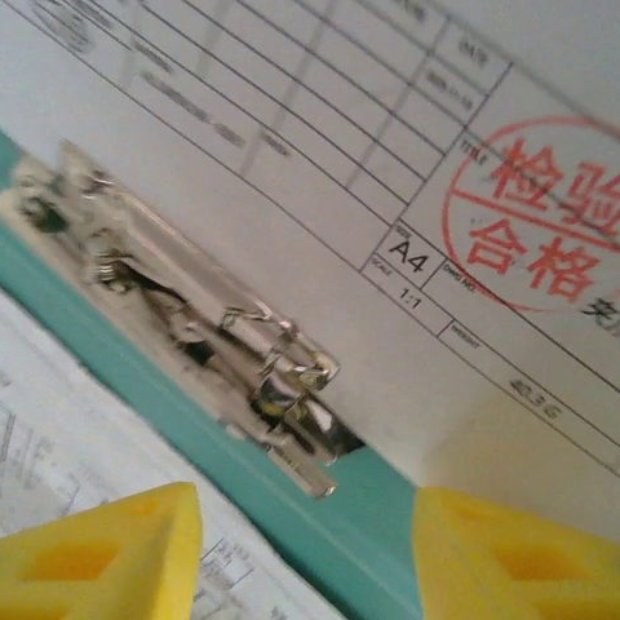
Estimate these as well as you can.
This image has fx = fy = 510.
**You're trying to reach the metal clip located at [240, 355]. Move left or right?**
left

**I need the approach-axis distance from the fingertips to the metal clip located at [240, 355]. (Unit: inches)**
1.0 in

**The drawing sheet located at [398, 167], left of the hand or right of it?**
right

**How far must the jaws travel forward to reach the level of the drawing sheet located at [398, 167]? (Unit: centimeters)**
0.6 cm

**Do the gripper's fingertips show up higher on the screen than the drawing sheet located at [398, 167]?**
no

